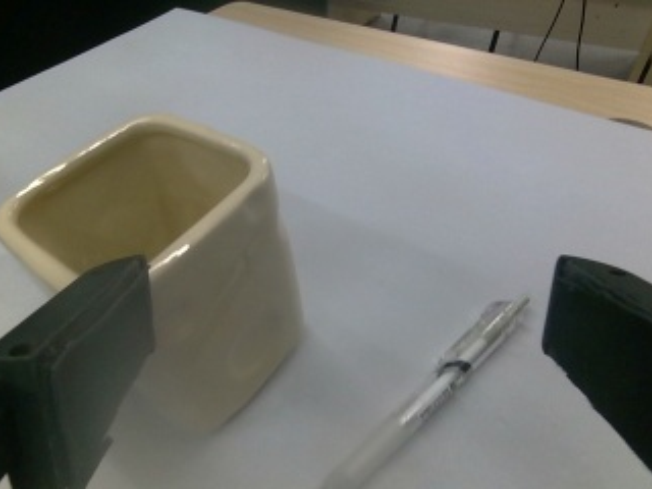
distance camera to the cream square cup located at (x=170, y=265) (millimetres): 125
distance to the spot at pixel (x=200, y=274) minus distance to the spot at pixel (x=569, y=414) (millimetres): -56
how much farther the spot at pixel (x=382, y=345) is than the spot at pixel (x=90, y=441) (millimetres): 154
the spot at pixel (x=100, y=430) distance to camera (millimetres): 71
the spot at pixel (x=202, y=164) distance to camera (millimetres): 181
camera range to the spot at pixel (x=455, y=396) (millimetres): 201
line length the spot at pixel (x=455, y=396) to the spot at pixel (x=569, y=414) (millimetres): 47
